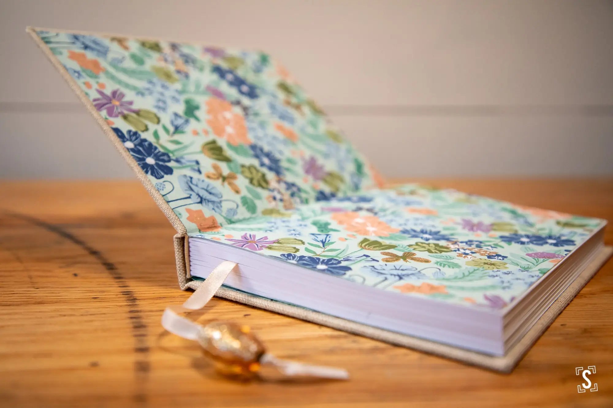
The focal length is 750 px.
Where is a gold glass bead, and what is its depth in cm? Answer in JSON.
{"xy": [231, 348], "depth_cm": 29.6}
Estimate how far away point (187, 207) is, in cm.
38.4
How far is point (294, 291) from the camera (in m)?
0.347
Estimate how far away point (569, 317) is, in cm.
35.2
